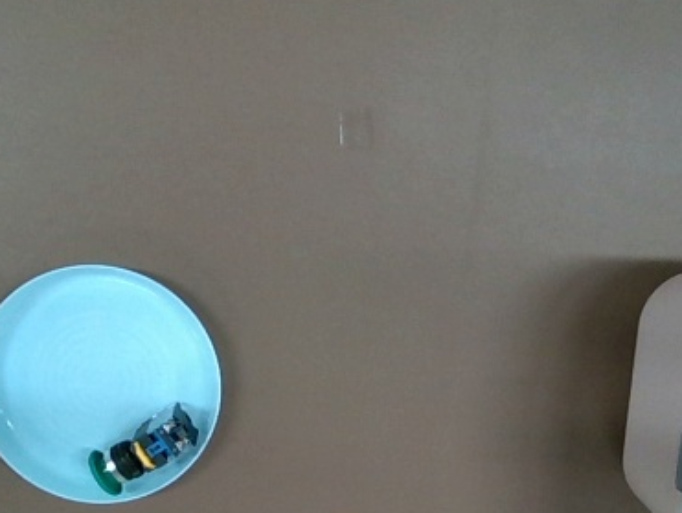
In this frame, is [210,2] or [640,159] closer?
[210,2]

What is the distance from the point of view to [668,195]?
567 mm

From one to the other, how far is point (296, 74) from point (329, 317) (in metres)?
0.18

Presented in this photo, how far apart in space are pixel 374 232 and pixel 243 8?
0.19 m

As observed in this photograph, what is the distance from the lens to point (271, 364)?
0.55m

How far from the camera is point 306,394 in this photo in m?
0.55

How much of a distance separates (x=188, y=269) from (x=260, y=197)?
0.08 metres

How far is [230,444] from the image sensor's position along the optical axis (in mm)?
550

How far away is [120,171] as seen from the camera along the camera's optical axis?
20.78 inches

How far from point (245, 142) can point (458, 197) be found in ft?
0.54

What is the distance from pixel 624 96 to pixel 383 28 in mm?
188

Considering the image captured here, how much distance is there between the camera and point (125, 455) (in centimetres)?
51.1

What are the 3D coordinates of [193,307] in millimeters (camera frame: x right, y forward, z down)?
(-113, 540, 40)

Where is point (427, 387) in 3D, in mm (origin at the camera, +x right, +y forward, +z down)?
(68, 561, 104)

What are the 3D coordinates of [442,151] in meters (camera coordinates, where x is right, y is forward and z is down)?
(0.075, 0.548, -0.077)

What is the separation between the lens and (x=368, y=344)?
55.4 cm

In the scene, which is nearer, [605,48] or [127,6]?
[127,6]

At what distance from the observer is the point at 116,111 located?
524 mm

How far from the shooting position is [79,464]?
0.54 metres

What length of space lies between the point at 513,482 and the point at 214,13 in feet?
1.41
